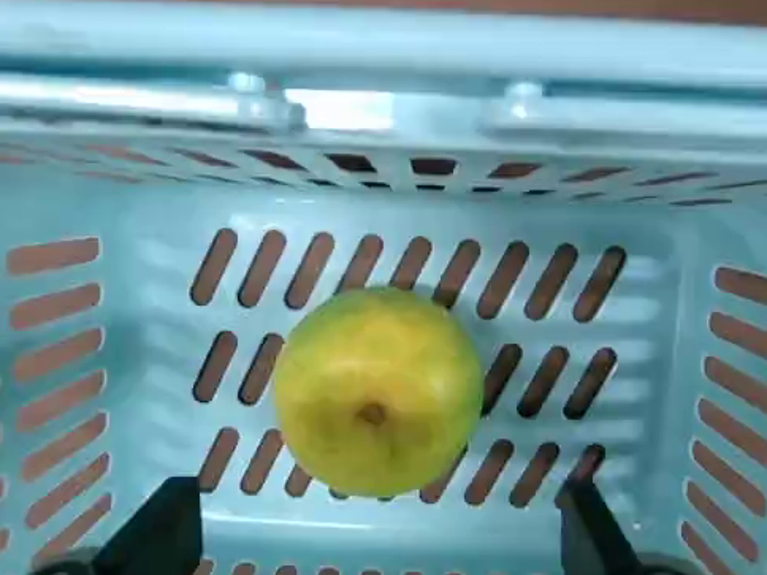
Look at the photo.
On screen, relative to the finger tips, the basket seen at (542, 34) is higher.
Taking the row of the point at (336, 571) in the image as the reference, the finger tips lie above it.
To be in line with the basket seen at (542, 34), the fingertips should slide 2.8 centimetres to the right.
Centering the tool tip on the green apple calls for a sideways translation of 0.6 centimetres to the left.
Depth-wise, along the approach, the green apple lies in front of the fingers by 6.3 centimetres.
